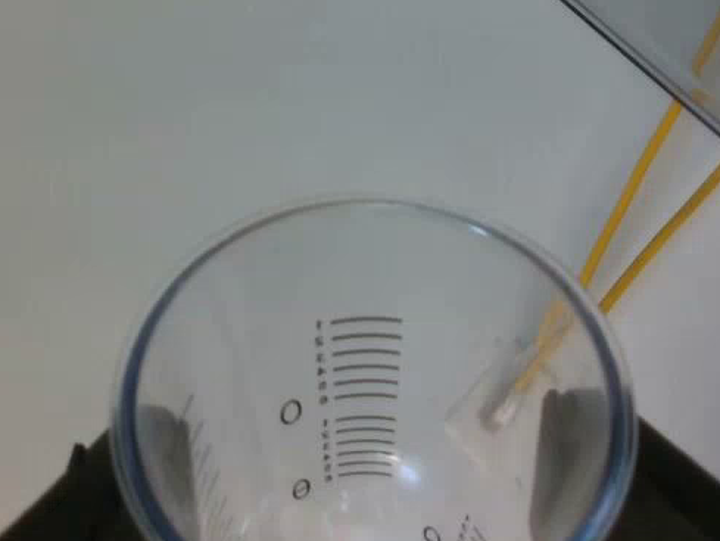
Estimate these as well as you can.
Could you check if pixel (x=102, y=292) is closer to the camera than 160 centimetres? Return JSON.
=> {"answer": true}
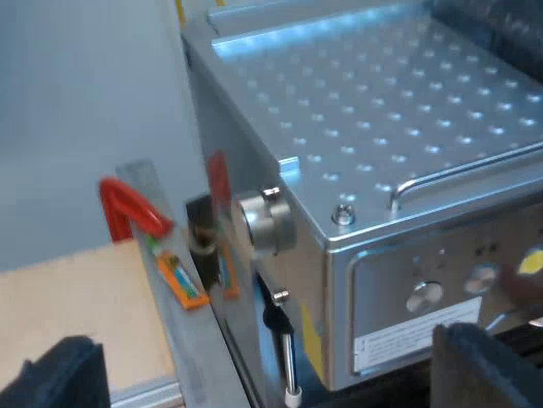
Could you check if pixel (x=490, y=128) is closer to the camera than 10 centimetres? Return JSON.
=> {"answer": false}
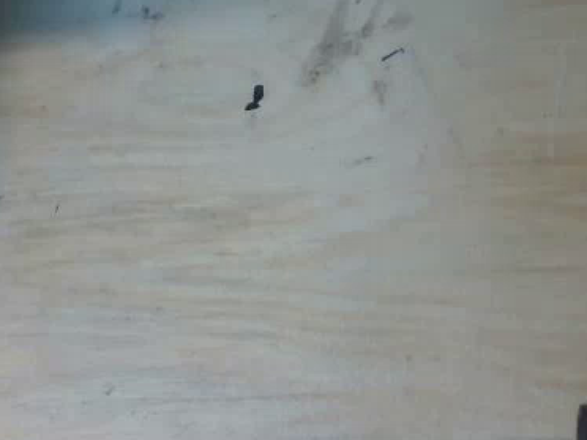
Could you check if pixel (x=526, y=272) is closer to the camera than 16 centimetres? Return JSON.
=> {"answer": false}
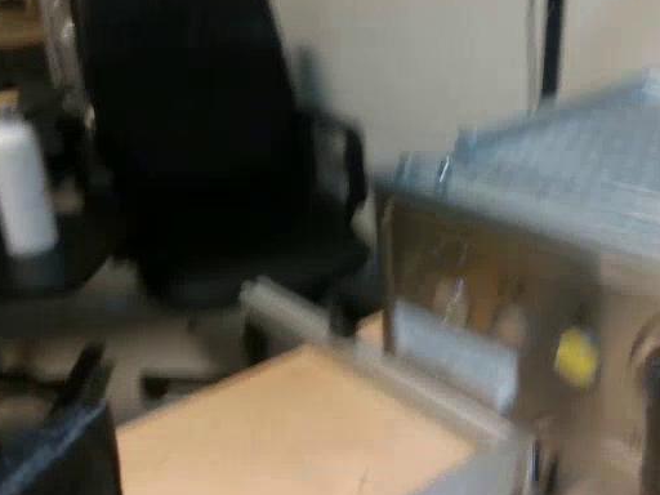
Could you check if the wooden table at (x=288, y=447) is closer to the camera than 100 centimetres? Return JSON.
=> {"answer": true}
